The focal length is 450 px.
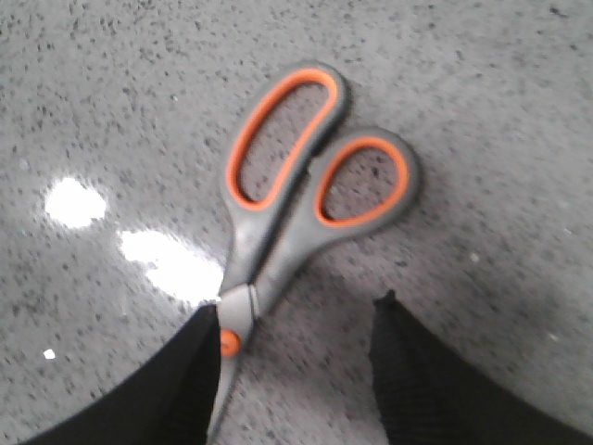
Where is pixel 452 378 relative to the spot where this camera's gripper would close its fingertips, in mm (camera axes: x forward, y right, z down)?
(-40, 25, -4)

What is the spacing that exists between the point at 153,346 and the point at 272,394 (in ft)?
0.178

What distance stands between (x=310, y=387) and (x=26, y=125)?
16.6 centimetres

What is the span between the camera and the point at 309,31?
7.97 inches

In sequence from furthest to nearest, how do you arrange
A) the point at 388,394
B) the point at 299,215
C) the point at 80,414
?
the point at 299,215
the point at 388,394
the point at 80,414

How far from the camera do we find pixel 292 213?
191 mm

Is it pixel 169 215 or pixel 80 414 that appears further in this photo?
pixel 169 215

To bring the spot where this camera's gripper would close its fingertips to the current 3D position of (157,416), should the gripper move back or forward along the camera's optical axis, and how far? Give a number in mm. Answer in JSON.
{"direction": "back", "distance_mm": 49}

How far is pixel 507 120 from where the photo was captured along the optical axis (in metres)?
0.199

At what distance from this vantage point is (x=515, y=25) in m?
0.202

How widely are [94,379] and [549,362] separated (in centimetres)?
19.1

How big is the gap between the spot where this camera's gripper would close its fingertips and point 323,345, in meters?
0.080

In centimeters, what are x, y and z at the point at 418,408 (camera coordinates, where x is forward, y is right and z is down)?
(8.2, 2.1, 3.5)

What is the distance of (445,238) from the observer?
19.6 centimetres

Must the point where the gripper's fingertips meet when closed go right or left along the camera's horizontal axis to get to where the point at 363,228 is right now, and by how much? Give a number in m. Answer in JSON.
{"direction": "right", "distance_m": 0.026}

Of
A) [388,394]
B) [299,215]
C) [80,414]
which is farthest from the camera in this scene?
[299,215]

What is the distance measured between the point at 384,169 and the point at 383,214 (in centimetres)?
2.3

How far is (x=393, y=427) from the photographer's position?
0.100m

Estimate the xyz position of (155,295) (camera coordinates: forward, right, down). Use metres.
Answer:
(0.194, -0.062, 0.035)

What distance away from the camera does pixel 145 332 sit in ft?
0.633

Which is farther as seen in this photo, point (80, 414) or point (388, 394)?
point (388, 394)

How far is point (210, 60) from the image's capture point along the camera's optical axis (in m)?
0.201

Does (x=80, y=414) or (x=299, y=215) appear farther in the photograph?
(x=299, y=215)

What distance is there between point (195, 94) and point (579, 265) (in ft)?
0.593

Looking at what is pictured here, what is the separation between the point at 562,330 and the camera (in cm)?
19.2

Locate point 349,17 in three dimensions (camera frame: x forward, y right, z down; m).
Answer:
(0.203, 0.022, -0.087)

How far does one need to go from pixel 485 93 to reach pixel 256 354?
5.92 inches
